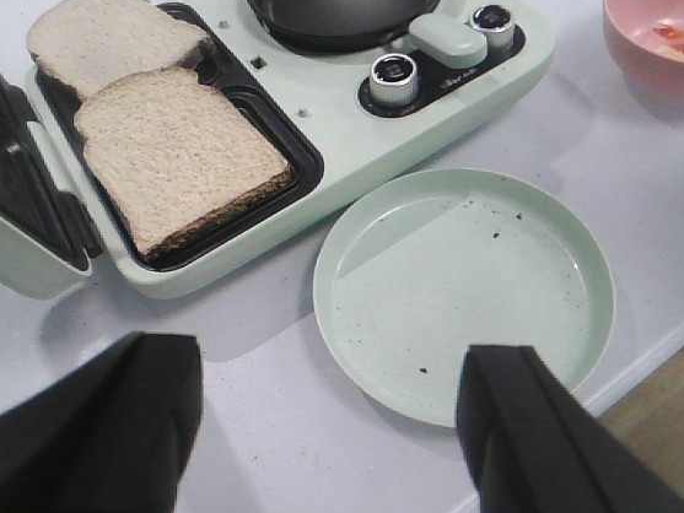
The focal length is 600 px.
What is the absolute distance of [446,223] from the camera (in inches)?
16.76

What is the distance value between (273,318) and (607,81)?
0.327 metres

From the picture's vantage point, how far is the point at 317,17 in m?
0.480

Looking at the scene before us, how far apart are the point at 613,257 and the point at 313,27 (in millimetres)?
280

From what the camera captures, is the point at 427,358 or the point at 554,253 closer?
the point at 427,358

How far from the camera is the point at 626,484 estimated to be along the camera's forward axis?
7.6 centimetres

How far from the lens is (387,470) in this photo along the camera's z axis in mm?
348

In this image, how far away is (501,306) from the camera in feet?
1.274

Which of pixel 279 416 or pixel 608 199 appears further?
pixel 608 199

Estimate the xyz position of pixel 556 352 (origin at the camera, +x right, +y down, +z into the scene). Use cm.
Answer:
(13.0, 5.8, 36.9)

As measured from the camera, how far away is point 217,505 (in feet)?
1.140

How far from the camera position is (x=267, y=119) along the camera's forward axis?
0.421 m

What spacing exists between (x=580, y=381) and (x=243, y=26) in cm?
35.7

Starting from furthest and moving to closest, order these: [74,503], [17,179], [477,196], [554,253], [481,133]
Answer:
[481,133], [477,196], [554,253], [17,179], [74,503]

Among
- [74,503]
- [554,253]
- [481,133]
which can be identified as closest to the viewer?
[74,503]

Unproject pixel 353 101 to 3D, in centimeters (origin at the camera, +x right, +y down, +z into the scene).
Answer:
(0.8, -11.0, 42.4)

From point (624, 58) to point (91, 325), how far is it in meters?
0.427

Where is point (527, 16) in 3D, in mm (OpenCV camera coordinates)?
(138, -179, 451)

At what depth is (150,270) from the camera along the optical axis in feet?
1.193

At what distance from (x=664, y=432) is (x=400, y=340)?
0.925 m

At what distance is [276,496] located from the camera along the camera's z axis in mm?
347

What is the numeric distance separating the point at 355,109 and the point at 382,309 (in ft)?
0.462

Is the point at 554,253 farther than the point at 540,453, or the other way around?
the point at 554,253
